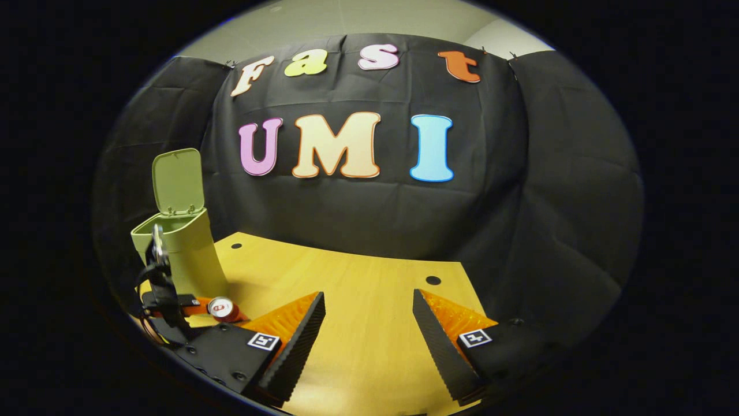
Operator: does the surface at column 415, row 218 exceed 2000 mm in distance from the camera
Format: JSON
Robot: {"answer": false}
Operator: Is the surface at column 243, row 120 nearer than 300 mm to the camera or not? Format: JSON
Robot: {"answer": false}
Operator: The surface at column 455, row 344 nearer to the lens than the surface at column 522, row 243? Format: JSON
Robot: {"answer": true}
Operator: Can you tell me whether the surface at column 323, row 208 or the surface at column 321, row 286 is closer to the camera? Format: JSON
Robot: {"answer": "surface at column 321, row 286"}
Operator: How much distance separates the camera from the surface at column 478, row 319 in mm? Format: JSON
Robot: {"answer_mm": 89}
